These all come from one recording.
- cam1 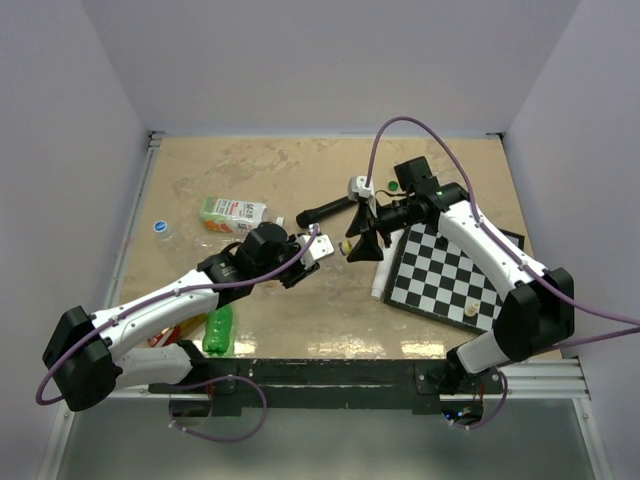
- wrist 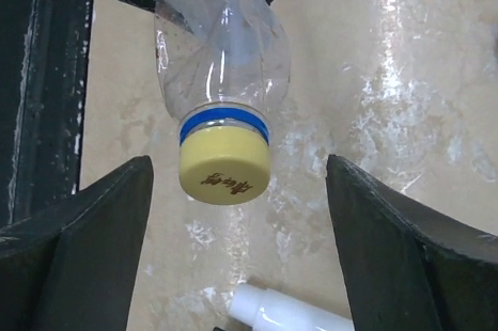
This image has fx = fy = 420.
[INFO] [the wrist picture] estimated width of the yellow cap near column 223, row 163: 2.8 centimetres.
